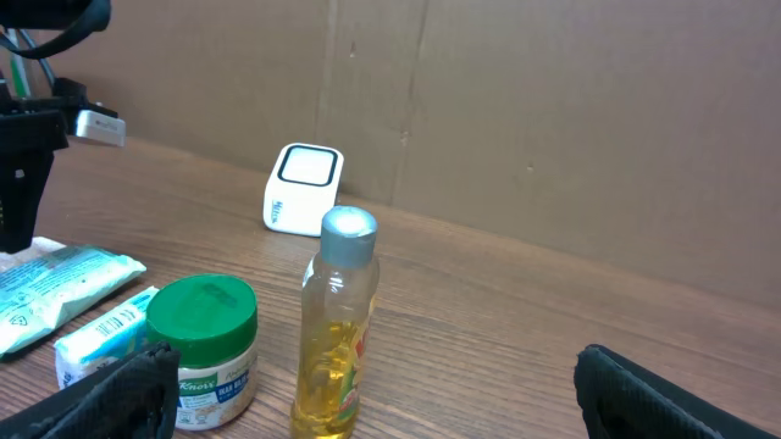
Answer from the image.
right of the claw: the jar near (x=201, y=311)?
No

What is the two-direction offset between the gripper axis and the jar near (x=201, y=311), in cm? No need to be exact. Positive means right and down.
(-12, 9)

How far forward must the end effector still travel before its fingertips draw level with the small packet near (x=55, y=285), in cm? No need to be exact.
20

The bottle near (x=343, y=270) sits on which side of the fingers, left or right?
left

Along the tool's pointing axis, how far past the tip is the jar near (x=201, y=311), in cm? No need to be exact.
13

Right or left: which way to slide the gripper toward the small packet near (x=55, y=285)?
left

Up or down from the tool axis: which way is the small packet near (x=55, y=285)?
down

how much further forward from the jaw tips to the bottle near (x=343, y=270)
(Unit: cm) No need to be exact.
11

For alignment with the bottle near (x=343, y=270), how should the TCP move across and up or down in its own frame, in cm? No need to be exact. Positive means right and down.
(-2, 5)

